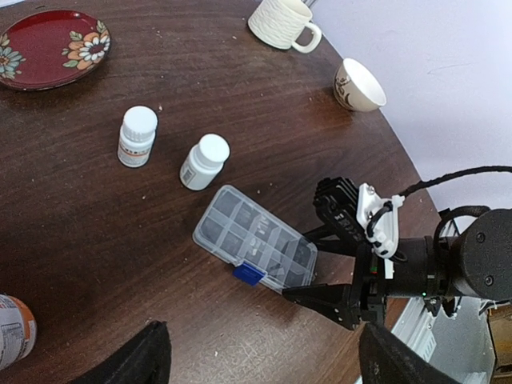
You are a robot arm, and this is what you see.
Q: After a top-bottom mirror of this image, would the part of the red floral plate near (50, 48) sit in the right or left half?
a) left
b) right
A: a
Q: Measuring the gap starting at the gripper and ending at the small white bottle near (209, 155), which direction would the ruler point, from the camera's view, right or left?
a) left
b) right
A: a
